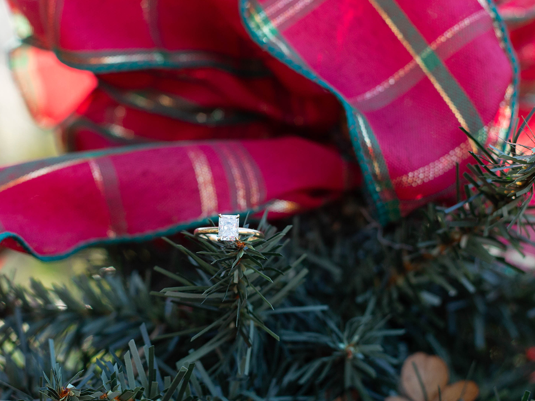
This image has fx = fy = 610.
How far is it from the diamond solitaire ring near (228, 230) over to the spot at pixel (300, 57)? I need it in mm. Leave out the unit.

89

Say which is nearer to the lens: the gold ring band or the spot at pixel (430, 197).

gold ring band

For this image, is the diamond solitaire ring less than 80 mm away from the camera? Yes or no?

no

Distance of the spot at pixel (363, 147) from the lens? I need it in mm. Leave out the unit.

220

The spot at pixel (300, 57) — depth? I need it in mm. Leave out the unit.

228

